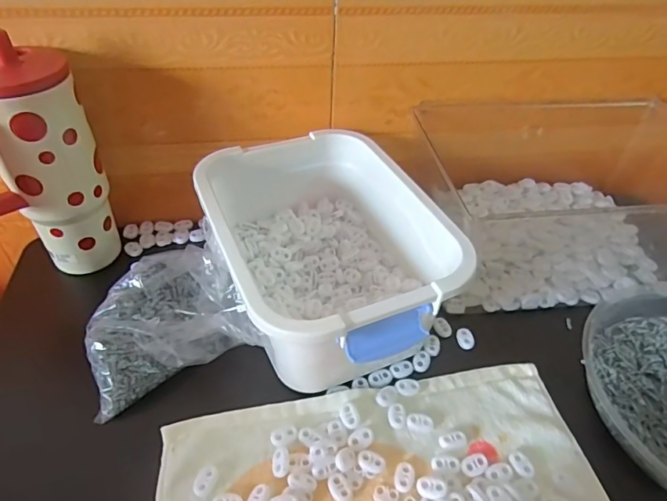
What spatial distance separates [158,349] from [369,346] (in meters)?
0.182

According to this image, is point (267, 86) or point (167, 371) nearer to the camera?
point (167, 371)

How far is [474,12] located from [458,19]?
17mm

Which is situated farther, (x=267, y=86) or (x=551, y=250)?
(x=551, y=250)

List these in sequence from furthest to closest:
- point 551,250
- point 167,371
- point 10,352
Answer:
point 551,250, point 10,352, point 167,371

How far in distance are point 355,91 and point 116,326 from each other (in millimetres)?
335

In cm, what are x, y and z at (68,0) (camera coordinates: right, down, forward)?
(-23.0, -21.7, 41.3)

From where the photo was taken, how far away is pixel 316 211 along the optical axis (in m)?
0.550

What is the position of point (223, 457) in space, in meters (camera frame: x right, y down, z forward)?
(-0.086, 0.162, 0.372)

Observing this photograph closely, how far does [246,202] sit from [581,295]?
378 millimetres

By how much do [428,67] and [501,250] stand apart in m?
0.215

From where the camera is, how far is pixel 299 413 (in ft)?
1.317

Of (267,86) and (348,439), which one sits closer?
(348,439)

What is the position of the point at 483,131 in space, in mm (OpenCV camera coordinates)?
(181, -144, 573)

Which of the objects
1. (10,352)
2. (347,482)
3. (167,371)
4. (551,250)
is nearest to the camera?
(347,482)

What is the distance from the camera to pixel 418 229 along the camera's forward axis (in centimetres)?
44.7

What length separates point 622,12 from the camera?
19.71 inches

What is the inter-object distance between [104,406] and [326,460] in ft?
0.631

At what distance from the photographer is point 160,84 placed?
18.95 inches

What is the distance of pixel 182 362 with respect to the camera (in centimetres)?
41.1

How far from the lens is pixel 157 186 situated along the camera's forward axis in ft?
2.075

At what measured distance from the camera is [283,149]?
51.6cm

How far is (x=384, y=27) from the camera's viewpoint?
0.471 meters
